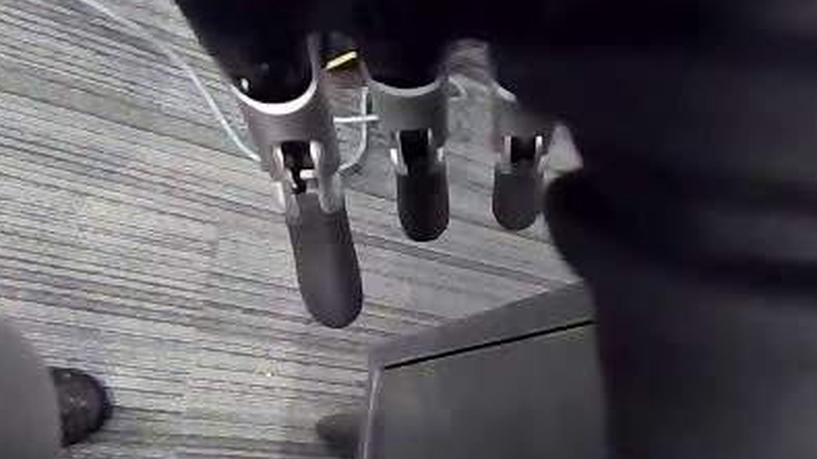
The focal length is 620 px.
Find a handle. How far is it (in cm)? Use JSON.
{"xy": [321, 234], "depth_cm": 15.1}
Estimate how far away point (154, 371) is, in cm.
55.8
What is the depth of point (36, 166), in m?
0.530
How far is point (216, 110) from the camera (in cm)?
61.0
